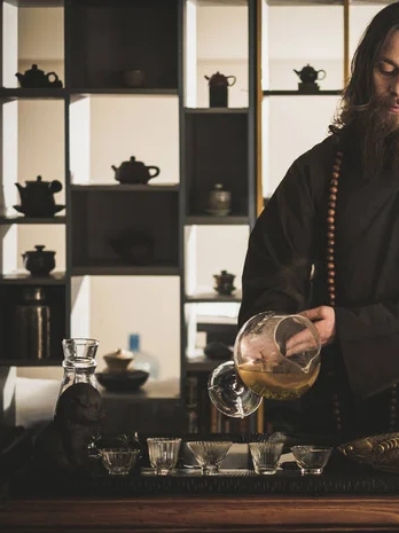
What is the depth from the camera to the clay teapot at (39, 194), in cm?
428.5
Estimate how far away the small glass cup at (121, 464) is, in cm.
158.7
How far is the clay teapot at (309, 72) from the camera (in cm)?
432.0
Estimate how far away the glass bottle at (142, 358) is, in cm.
618.8
